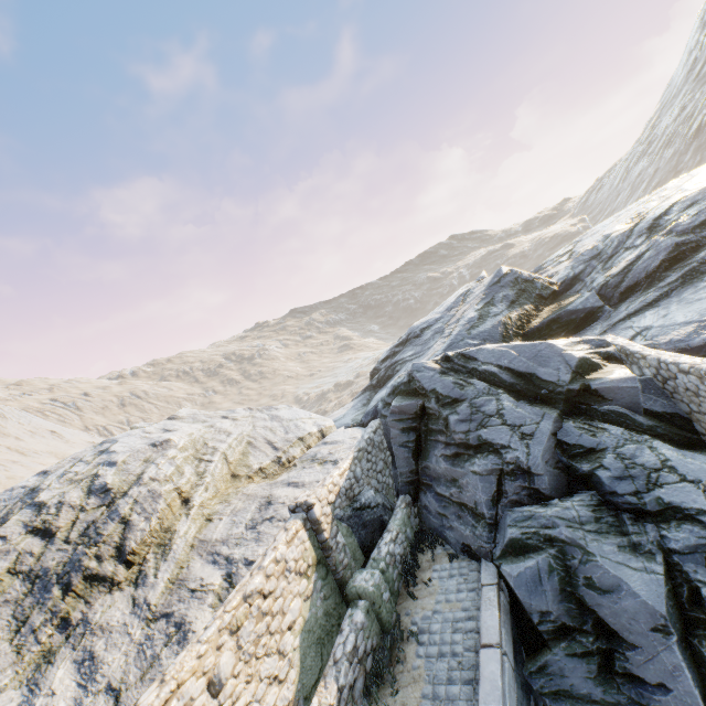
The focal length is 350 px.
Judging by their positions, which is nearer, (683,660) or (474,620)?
(683,660)

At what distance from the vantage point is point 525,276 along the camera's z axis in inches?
658

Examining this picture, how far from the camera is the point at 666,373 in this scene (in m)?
8.12

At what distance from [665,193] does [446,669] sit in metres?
21.9

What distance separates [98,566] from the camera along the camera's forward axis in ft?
31.0

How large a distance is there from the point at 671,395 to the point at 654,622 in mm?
4943

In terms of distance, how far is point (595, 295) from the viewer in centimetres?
1432

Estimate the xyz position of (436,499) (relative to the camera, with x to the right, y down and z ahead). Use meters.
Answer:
(2.49, 4.37, 10.56)

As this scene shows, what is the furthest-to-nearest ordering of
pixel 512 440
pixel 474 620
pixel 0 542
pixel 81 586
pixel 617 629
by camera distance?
1. pixel 0 542
2. pixel 81 586
3. pixel 512 440
4. pixel 474 620
5. pixel 617 629

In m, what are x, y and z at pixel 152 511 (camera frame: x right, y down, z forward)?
(-6.19, 4.89, 10.91)

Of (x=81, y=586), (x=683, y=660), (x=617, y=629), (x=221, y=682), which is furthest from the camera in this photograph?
(x=81, y=586)

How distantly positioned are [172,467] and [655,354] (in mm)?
15331

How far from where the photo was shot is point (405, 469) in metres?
11.5

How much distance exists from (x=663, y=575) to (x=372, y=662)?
5581 millimetres

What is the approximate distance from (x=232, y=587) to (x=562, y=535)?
7.19 m

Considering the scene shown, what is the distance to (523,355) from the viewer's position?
1016 cm

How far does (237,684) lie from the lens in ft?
17.9

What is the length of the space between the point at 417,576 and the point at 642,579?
15.7 ft

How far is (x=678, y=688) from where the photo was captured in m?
5.72

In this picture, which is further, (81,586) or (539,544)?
(81,586)

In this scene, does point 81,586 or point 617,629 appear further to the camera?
point 81,586

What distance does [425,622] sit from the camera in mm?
7609

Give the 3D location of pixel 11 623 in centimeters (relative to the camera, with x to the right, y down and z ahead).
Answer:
(-823, 653, 851)
